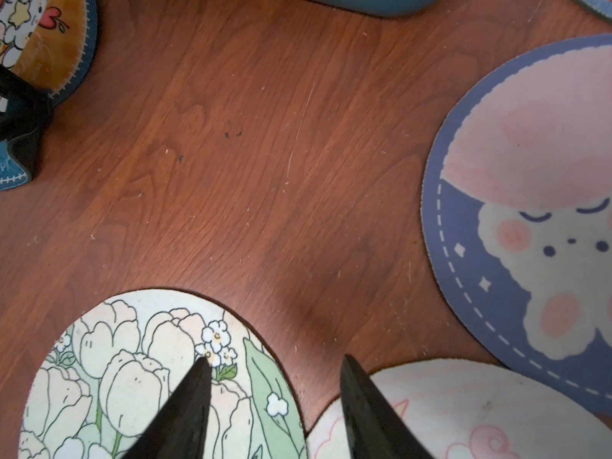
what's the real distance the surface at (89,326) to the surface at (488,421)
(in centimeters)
I'd say 22.8 centimeters.
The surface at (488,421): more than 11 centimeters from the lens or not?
Yes
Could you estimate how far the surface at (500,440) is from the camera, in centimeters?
The surface at (500,440) sits about 13.6 centimeters away.
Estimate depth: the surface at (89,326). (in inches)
5.9 inches from the camera.
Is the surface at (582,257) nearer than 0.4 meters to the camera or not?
Yes
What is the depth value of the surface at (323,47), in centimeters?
Depth: 16.3 centimeters.
